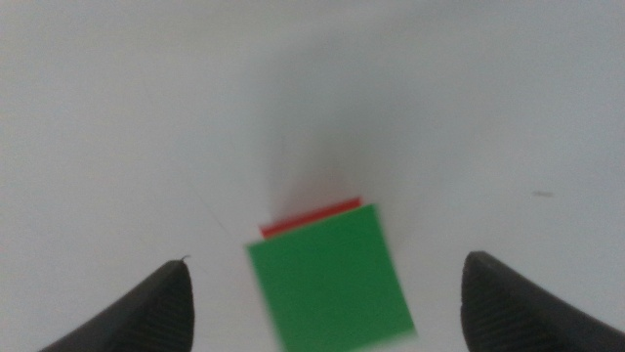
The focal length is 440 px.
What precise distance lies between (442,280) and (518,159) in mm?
81

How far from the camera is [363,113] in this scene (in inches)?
10.28

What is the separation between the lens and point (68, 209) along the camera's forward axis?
262 millimetres

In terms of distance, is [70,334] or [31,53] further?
[31,53]

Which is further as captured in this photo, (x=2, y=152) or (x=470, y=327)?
(x=2, y=152)

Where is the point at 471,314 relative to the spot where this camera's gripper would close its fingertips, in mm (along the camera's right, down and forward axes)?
(35, 6, -6)

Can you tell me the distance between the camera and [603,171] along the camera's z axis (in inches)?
9.93

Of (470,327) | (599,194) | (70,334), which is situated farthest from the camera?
(599,194)

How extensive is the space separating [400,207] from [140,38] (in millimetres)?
184

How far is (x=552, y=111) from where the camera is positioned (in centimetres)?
25.5

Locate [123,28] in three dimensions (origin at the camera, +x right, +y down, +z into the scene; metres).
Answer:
(-0.116, -0.089, 0.265)

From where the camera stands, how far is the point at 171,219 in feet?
0.858

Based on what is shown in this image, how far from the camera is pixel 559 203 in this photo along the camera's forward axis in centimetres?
25.3

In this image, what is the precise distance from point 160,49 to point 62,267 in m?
0.141

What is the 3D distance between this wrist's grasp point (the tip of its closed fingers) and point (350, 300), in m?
0.049

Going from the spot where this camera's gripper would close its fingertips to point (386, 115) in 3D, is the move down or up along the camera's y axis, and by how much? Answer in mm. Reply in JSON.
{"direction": "up", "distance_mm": 65}

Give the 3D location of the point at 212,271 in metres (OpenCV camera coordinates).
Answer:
(-0.062, 0.055, 0.260)

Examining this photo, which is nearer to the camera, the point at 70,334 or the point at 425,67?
the point at 70,334

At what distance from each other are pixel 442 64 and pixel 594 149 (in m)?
0.098

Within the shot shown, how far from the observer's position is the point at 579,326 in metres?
0.079

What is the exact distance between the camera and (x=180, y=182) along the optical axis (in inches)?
10.33

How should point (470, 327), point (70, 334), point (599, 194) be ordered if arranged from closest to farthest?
1. point (70, 334)
2. point (470, 327)
3. point (599, 194)

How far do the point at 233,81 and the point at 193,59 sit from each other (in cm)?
2.7

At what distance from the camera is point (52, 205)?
263 millimetres

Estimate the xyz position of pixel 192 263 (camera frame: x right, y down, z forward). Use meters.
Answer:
(-0.073, 0.050, 0.260)

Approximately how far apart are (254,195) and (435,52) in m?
0.135

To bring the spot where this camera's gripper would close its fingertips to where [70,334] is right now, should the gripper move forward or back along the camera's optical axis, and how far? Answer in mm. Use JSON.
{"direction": "back", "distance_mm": 38}
